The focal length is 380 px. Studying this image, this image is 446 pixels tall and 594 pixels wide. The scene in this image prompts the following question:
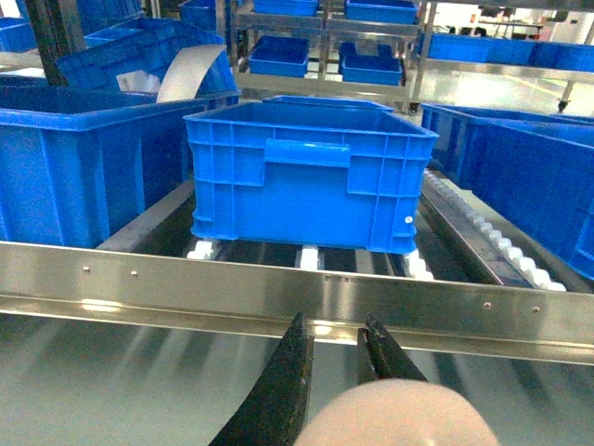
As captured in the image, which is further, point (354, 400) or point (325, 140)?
point (325, 140)

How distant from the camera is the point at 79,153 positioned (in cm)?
39.5

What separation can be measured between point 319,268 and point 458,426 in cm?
43.2

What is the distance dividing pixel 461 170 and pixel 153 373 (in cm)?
82.5

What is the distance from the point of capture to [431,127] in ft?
3.72

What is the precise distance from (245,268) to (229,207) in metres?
0.11

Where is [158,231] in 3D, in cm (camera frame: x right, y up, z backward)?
(-19.9, 0.3, -50.2)

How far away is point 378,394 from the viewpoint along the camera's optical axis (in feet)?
0.22

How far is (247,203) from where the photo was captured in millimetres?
489

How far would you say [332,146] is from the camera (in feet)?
1.44

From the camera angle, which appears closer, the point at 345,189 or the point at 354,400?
the point at 354,400

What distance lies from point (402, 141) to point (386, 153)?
0.02 metres

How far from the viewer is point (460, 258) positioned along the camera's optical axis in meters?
0.54

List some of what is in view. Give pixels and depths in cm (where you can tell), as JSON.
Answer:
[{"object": "pale rounded blob", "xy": [400, 418], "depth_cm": 6.2}, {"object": "rail", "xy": [298, 296]}]

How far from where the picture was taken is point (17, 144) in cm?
38.5

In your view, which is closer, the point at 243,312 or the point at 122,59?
the point at 243,312

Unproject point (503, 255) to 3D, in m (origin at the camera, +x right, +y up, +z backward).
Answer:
(0.263, -0.028, -0.493)

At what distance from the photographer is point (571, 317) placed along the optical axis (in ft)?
1.43
